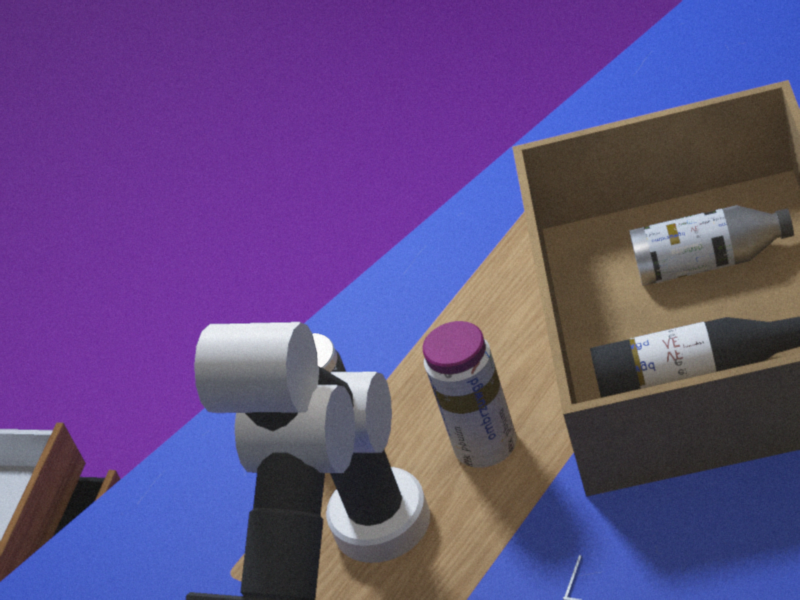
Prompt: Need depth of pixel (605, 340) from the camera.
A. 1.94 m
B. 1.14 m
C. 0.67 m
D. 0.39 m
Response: A

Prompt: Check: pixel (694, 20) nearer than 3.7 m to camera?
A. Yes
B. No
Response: A

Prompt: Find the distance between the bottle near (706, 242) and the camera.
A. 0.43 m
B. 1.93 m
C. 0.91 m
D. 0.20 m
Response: B

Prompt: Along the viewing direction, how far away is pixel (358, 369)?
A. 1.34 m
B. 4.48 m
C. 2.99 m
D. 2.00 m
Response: D

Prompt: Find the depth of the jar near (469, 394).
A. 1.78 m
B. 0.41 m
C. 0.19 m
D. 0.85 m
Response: A

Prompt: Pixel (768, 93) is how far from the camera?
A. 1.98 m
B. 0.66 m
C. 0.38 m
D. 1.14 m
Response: A

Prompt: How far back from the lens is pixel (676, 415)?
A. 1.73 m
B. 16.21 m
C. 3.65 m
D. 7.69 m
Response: A

